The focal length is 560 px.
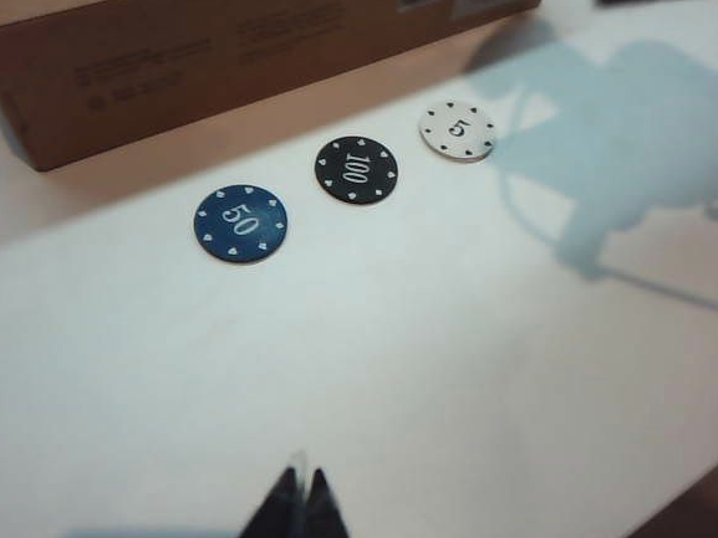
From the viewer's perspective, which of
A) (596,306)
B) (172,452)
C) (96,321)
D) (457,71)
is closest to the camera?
(172,452)

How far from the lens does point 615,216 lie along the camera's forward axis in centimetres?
26.5

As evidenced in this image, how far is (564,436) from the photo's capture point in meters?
0.209

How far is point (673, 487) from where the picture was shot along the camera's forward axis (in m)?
0.203

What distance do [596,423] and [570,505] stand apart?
1.29 inches

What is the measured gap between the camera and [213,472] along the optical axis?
0.190 meters

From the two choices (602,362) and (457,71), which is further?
(457,71)

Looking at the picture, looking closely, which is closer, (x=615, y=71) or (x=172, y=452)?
(x=172, y=452)

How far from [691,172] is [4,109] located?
1.018 feet

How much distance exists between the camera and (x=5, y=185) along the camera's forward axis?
0.239m

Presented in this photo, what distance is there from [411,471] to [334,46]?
201 millimetres

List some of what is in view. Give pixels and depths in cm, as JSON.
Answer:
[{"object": "box", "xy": [234, 29], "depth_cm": 24.2}]

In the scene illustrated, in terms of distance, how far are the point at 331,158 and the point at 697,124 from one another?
0.199m

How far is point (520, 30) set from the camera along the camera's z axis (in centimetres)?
33.0

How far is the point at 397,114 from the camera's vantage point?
0.285 metres

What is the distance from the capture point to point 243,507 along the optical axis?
18.6cm

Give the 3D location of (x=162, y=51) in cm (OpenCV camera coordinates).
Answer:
(-8.1, -8.9, 23.2)

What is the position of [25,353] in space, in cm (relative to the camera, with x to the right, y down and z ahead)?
(-12.0, 3.0, 20.4)
